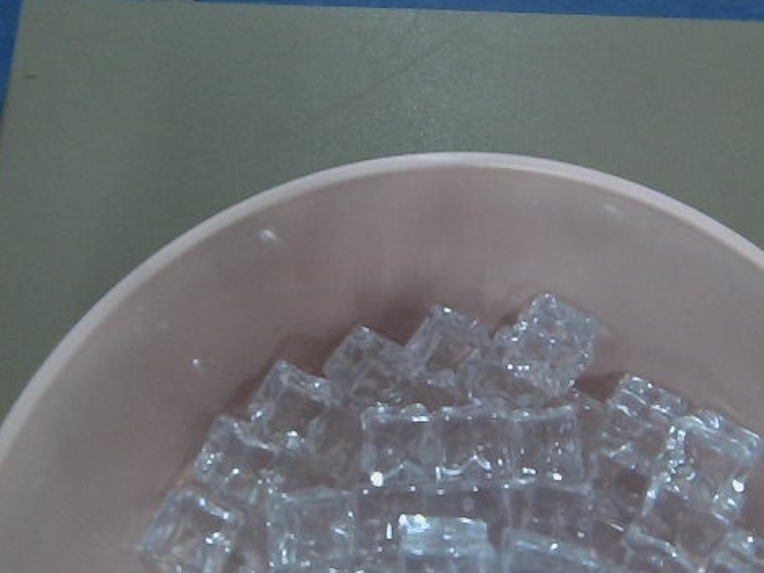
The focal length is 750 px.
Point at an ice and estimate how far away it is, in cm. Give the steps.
Position in the image: (188, 537)
Opposite edges: (154, 518), (229, 555)
Span in the image = √((229 - 154)² + (555 - 518)²) = 84 px
Real span ≈ 2.2 cm
Distance = focal length · real span / span in the image = 750 · 2.2 / 84 = 19.6 cm
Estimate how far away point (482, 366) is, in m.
0.21
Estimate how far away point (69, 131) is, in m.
0.27
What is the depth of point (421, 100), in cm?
27.6
